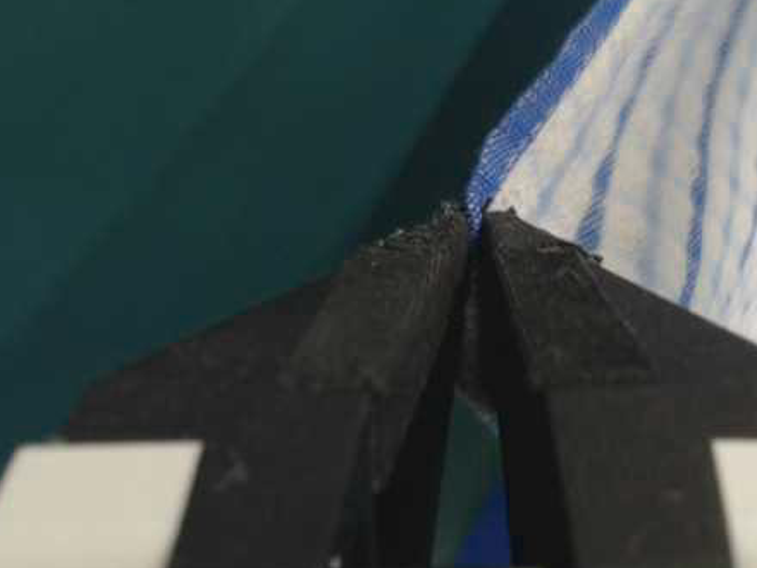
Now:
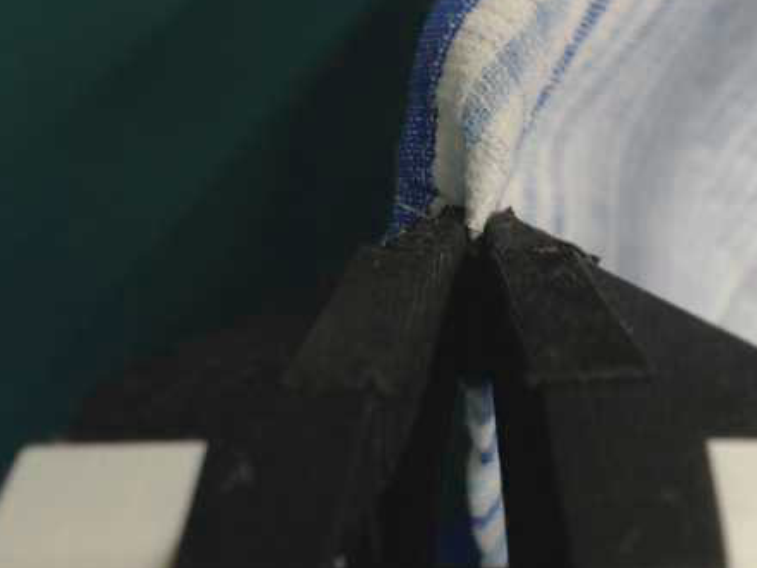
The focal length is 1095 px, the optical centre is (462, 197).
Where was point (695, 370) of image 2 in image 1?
on the gripper
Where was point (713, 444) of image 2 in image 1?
on the gripper
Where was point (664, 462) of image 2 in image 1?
on the gripper
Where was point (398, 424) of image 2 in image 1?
on the gripper
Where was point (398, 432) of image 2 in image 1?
on the gripper
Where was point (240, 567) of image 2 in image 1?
on the gripper
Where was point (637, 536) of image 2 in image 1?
on the gripper
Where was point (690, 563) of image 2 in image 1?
on the gripper
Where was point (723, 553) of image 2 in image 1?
on the gripper
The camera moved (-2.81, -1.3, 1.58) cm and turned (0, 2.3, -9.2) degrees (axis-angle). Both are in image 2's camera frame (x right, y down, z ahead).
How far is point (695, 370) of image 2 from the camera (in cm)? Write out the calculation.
In image 1: it moves with the camera, so can't triangulate
Depth by eye ~ 9.5 cm
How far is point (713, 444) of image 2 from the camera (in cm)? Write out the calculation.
In image 1: it moves with the camera, so can't triangulate
Depth by eye ~ 8.7 cm
